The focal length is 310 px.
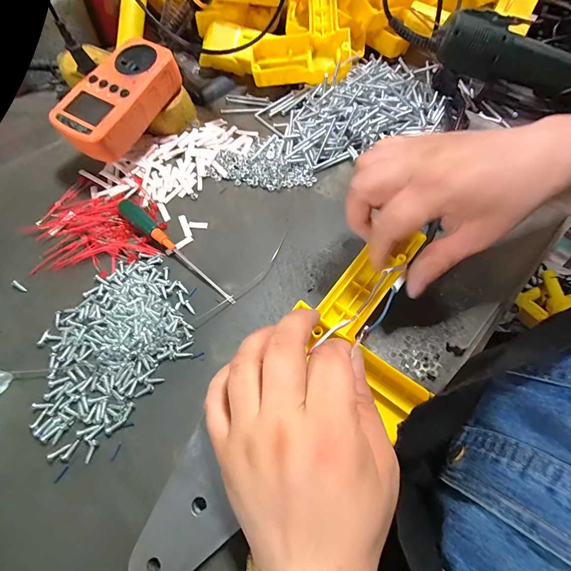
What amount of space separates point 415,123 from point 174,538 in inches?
17.30

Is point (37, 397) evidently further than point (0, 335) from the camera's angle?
No

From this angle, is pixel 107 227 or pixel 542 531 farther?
pixel 107 227

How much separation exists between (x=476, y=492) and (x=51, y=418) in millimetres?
264

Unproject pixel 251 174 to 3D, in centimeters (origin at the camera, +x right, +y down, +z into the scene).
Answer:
(-3.6, -11.8, 33.2)

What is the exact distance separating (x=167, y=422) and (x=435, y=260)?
216 mm

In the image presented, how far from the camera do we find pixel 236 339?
248 millimetres

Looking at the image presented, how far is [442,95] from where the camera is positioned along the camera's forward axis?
1.275ft

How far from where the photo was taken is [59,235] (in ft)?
0.957

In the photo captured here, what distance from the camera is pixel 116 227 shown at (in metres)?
0.294

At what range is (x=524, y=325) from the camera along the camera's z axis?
913 millimetres

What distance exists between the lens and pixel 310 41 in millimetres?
372

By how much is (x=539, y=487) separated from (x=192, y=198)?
1.072 ft

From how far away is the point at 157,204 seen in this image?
0.313 m

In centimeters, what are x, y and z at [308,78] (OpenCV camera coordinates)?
(2.7, -24.5, 36.9)

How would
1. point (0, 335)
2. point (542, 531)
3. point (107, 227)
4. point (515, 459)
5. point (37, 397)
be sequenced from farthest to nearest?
point (107, 227), point (0, 335), point (37, 397), point (515, 459), point (542, 531)

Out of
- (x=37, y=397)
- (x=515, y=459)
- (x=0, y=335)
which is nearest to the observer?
(x=515, y=459)

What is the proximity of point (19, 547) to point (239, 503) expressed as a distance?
15.2cm

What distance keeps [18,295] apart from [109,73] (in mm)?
224

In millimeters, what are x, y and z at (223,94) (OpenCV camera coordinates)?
(-80, -246, 404)

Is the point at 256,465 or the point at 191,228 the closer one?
the point at 256,465

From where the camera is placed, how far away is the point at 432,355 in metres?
0.241

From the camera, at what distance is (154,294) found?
26.0cm
